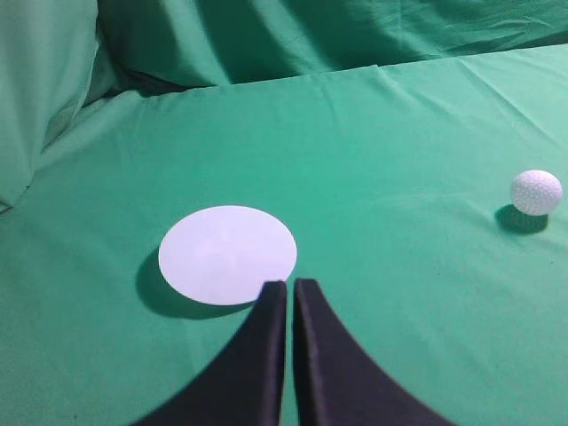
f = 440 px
If someone assumed the round white plate at column 219, row 253 was exactly as large as the ball, would they overestimate or underestimate the size of the round white plate at column 219, row 253? underestimate
Compared with the round white plate at column 219, row 253, is the ball the object that calls for a wider grip from the robot hand? no
If the camera wanted to lean toward the ball, which way would it lean, left or right? right
